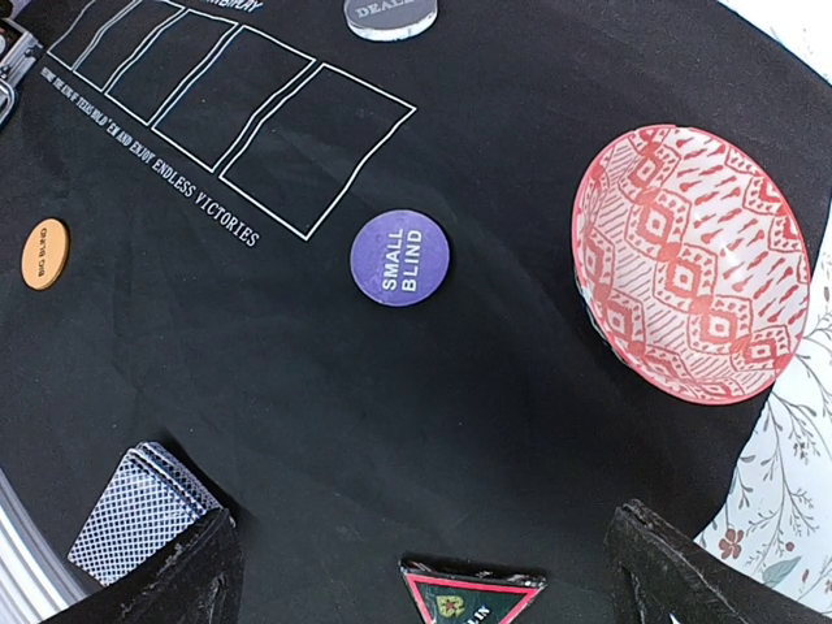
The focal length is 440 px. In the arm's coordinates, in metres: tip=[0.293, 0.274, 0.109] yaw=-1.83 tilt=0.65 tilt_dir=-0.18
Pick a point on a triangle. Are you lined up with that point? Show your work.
Triangle: pixel (484, 597)
Spot straight below the gripper: (437, 471)
Gap right in the picture: about 0.021 m
Gap up in the picture: about -0.060 m
Picture right, in the arm's axes = (cos(yaw), sin(yaw)) = (cos(-1.83), sin(-1.83)) = (-0.256, -0.967)
Picture up, in the arm's axes = (-sin(yaw), cos(yaw)) = (0.967, -0.256)
Move = gap right * picture right + gap up * picture up = 0.021 * (-0.256, -0.967) + (-0.060) * (0.967, -0.256) = (-0.063, -0.005) m
Goal = tip + move = (0.293, 0.274) + (-0.063, -0.005) = (0.230, 0.269) m
Distance to move = sqrt((-0.063)^2 + (-0.005)^2) = 0.063 m
Lined up (within 0.02 m)? 0.063 >= 0.02, so no
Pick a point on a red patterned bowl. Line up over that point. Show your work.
Red patterned bowl: pixel (692, 263)
Spot straight below the gripper: (437, 471)
Gap right in the picture: about 0.130 m
Gap up in the picture: about 0.091 m
Picture right, in the arm's axes = (cos(yaw), sin(yaw)) = (cos(-1.83), sin(-1.83)) = (-0.256, -0.967)
Picture up, in the arm's axes = (-sin(yaw), cos(yaw)) = (0.967, -0.256)
Move = gap right * picture right + gap up * picture up = 0.130 * (-0.256, -0.967) + 0.091 * (0.967, -0.256) = (0.055, -0.149) m
Goal = tip + move = (0.293, 0.274) + (0.055, -0.149) = (0.348, 0.125) m
Distance to move = sqrt(0.055^2 + (-0.149)^2) = 0.159 m
Lined up before moving (within 0.02 m)? 0.159 >= 0.02, so no
